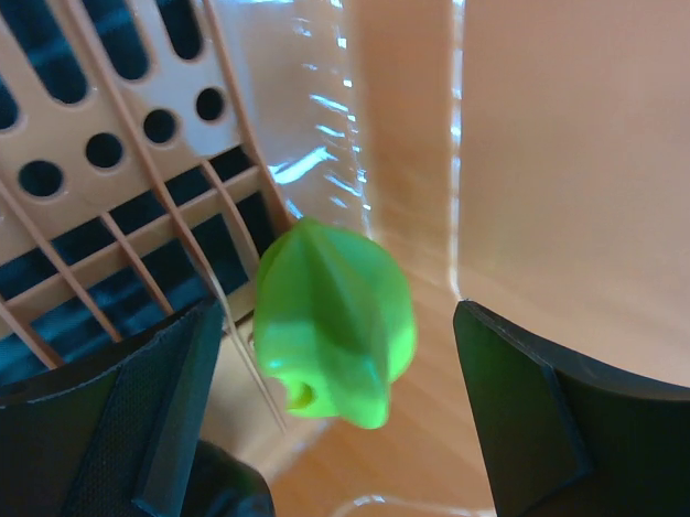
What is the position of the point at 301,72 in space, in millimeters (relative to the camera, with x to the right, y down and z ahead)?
(-14, -60, 139)

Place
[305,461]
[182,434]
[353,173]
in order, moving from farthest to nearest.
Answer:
[305,461] → [353,173] → [182,434]

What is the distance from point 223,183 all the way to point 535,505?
11.8 centimetres

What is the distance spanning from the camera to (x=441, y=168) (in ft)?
0.546

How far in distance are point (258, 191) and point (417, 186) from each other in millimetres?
67

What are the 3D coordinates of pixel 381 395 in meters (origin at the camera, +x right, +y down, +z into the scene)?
(0.012, 0.044, 0.138)

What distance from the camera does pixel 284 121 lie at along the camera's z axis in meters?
0.142

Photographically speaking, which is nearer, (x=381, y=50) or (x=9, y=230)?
(x=9, y=230)

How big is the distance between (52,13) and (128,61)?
0.017 meters

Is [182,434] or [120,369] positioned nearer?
[120,369]

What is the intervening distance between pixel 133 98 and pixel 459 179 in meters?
0.113

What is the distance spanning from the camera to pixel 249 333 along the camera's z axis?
0.552ft

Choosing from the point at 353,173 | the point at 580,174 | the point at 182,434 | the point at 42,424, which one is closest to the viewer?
the point at 42,424

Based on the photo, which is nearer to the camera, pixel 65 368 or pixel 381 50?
pixel 65 368

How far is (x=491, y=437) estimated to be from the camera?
115 mm

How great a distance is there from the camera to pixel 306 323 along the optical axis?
5.44 inches

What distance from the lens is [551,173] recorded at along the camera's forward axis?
14.3 cm

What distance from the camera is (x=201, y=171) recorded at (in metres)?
0.131

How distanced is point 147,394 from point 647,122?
145mm

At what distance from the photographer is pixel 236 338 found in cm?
16.4

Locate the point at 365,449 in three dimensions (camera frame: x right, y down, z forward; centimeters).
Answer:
(1.1, 9.8, 22.1)

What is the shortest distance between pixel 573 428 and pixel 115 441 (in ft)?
0.277

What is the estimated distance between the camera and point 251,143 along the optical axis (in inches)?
5.28
